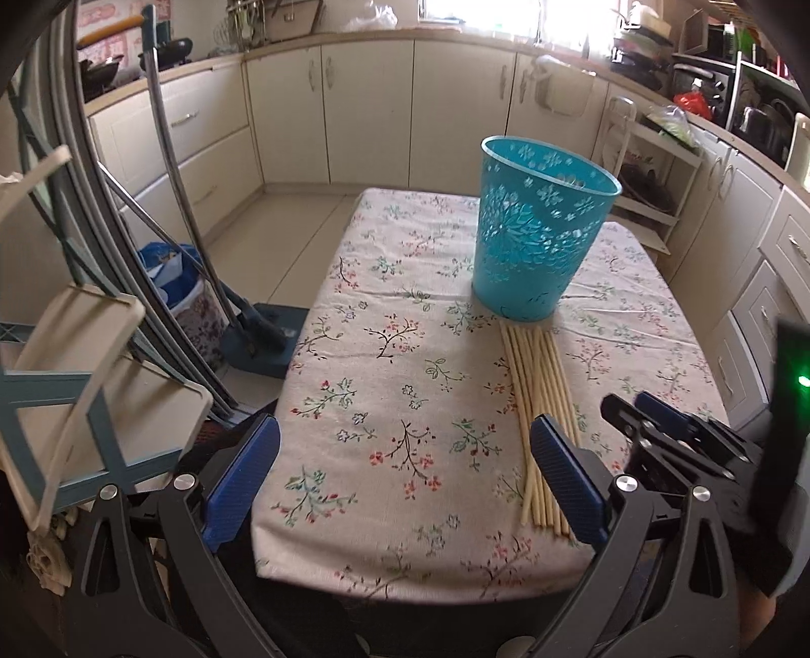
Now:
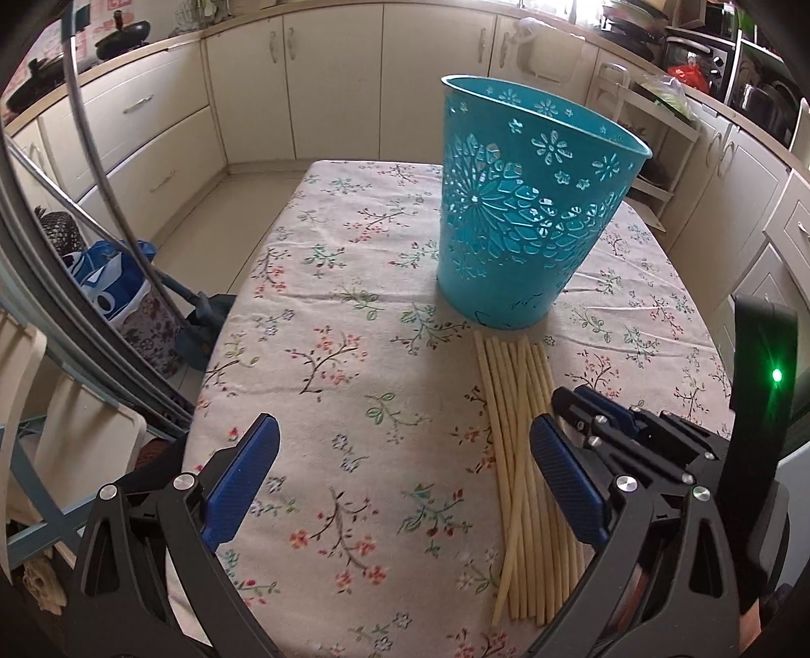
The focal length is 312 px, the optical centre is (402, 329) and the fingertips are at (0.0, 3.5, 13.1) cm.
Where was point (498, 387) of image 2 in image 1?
[519, 360]
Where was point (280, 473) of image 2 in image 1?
[363, 410]
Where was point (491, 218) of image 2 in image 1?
[512, 240]
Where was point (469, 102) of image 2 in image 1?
[500, 165]
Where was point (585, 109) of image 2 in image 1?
[583, 156]
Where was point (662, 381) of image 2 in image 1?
[646, 365]
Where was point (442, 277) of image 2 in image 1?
[476, 282]
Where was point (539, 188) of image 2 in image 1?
[542, 220]
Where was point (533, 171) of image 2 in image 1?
[539, 209]
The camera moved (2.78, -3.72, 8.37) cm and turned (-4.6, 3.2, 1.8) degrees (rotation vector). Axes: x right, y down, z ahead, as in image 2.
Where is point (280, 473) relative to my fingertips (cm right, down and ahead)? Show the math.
Match in image 1: (363, 410)
Lens distortion: too large to triangulate
Depth by eye: about 15.5 cm
Right of the camera: about -7.0 cm
Down from the camera: about 8.3 cm
From the fingertips = (right, down, depth) - fingertips = (-7.0, 8.3, 15.5) - (0.0, 3.5, 13.1) = (-7.0, 4.8, 2.4) cm
Between the fingers? no
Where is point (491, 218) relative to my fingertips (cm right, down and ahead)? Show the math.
Match in image 1: (512, 240)
Lens distortion: small
Without the rotation = (512, 240) rotated by (4.6, -3.2, -1.8) degrees = (492, 211)
Parallax in y = 211 - 218 = -7 px, too small to triangulate
Depth by eye: about 15.8 cm
Right of the camera: about 4.9 cm
Down from the camera: about -6.0 cm
From the fingertips = (right, down, depth) - fingertips = (4.9, -6.0, 15.8) - (0.0, 3.5, 13.1) = (4.9, -9.5, 2.7) cm
Between the fingers? no
